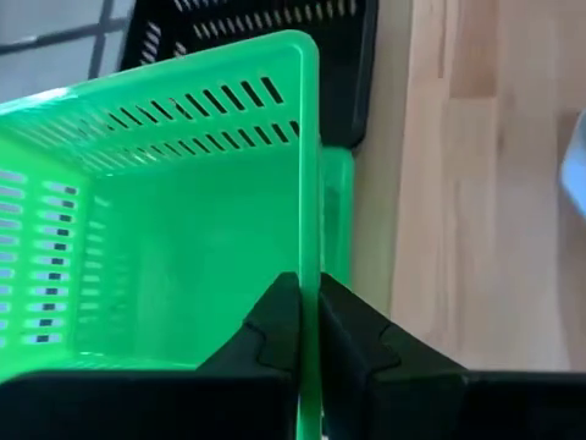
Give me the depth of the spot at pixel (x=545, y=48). Roughly 13.9 inches.
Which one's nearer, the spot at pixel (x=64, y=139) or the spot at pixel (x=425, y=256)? The closer one is the spot at pixel (x=64, y=139).
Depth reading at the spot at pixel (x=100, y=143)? Around 6.9 inches.
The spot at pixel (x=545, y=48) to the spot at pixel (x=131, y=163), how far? About 14.2 inches, straight-line.
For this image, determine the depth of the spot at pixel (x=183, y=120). Its depth is about 6.1 inches.
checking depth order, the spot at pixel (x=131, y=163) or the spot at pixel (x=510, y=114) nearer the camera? I'd say the spot at pixel (x=131, y=163).
